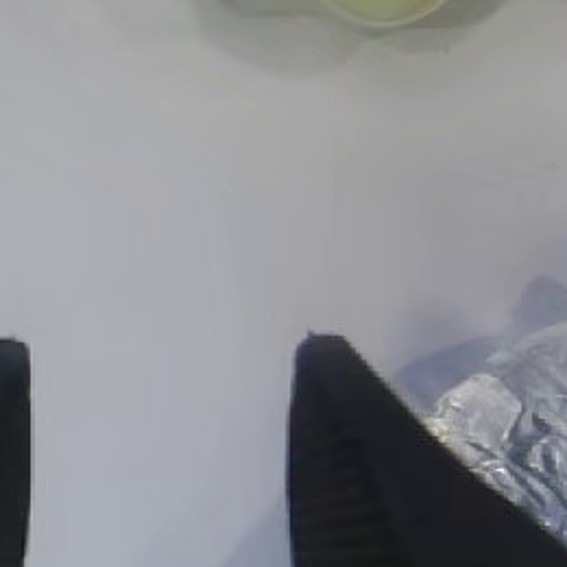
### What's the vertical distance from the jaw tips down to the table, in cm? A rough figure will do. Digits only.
21

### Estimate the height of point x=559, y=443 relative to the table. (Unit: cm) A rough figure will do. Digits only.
5

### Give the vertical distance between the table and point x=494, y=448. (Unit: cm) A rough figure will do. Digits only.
5

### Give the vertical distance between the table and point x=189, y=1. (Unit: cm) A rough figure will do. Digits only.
0

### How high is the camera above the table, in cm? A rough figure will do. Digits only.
33

